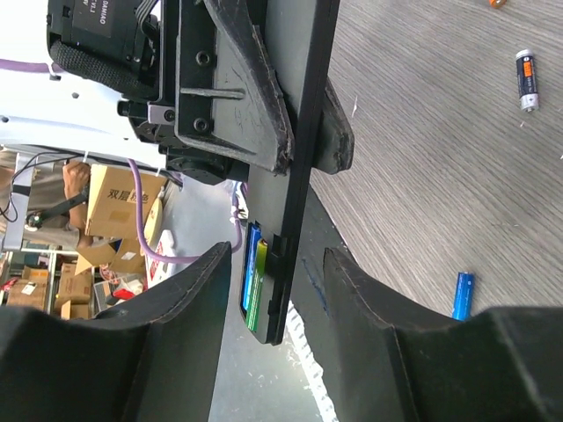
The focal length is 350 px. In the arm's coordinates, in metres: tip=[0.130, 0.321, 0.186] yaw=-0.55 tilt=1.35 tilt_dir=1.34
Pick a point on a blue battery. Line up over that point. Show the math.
Blue battery: pixel (466, 280)
Where the gripper would land: (276, 252)
Gap right in the picture ≈ -0.001 m
Gap up in the picture ≈ -0.002 m
Picture right, in the arm's axes = (cos(yaw), sin(yaw)) = (cos(-0.55), sin(-0.55)) = (0.853, -0.523)
Picture up, in the arm's axes = (-sin(yaw), cos(yaw)) = (0.523, 0.853)
Move = gap right * picture right + gap up * picture up = -0.001 * (0.853, -0.523) + (-0.002) * (0.523, 0.853) = (-0.002, -0.001) m
Target = tip + move = (0.130, 0.321) + (-0.002, -0.001) = (0.128, 0.320) m
Distance to move = sqrt((-0.002)^2 + (-0.001)^2) = 0.002 m
Lined up before the move (within 0.02 m)? 0.002 < 0.02, so yes
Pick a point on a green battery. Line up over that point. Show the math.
Green battery: pixel (252, 312)
Where the gripper would land: (276, 252)
Gap right in the picture ≈ -0.017 m
Gap up in the picture ≈ -0.026 m
Picture right, in the arm's axes = (cos(yaw), sin(yaw)) = (cos(-0.55), sin(-0.55)) = (0.853, -0.523)
Picture up, in the arm's axes = (-sin(yaw), cos(yaw)) = (0.523, 0.853)
Move = gap right * picture right + gap up * picture up = -0.017 * (0.853, -0.523) + (-0.026) * (0.523, 0.853) = (-0.028, -0.013) m
Target = tip + move = (0.130, 0.321) + (-0.028, -0.013) = (0.102, 0.308) m
Distance to move = sqrt((-0.028)^2 + (-0.013)^2) = 0.031 m
Lined up before the move (within 0.02 m)? 0.031 >= 0.02, so no
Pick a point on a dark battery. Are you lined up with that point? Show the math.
Dark battery: pixel (524, 57)
Where the gripper would land: (276, 252)
Gap right in the picture ≈ 0.065 m
Gap up in the picture ≈ 0.139 m
Picture right, in the arm's axes = (cos(yaw), sin(yaw)) = (cos(-0.55), sin(-0.55)) = (0.853, -0.523)
Picture up, in the arm's axes = (-sin(yaw), cos(yaw)) = (0.523, 0.853)
Move = gap right * picture right + gap up * picture up = 0.065 * (0.853, -0.523) + 0.139 * (0.523, 0.853) = (0.128, 0.085) m
Target = tip + move = (0.130, 0.321) + (0.128, 0.085) = (0.258, 0.406) m
Distance to move = sqrt(0.128^2 + 0.085^2) = 0.154 m
Lined up (within 0.02 m)? 0.154 >= 0.02, so no
